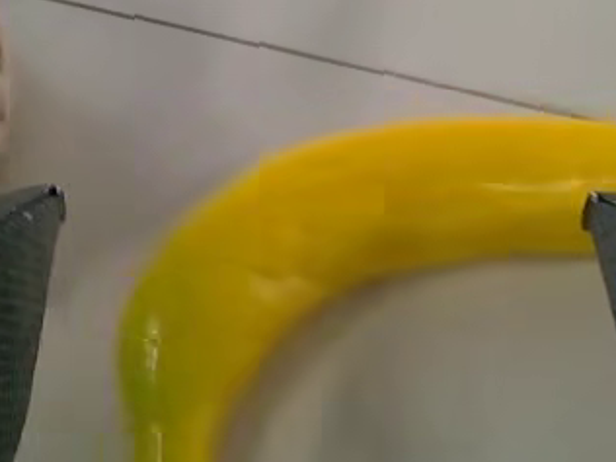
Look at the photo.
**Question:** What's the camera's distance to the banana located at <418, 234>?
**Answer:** around 7.0 in

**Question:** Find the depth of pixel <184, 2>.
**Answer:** around 10.7 in

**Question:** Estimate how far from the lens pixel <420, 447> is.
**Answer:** around 6.1 in

